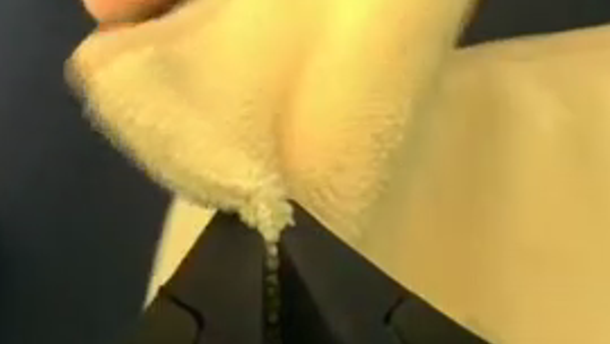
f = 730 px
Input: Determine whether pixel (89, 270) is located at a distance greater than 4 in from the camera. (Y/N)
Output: Y
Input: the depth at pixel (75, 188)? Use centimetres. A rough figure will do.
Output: 29 cm
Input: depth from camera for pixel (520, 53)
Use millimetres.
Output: 252 mm
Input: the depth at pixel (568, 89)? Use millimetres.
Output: 238 mm
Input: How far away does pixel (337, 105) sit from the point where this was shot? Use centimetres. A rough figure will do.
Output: 13 cm
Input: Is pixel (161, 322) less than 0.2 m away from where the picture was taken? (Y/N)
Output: Y
